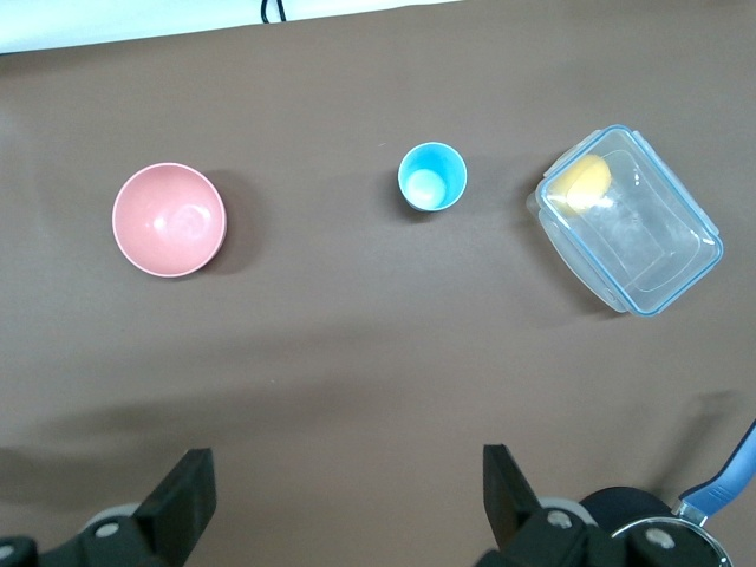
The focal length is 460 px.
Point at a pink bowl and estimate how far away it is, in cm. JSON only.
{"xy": [169, 220], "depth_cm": 57.5}
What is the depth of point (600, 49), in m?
0.59
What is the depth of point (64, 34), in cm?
58.4
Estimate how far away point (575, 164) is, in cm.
52.7
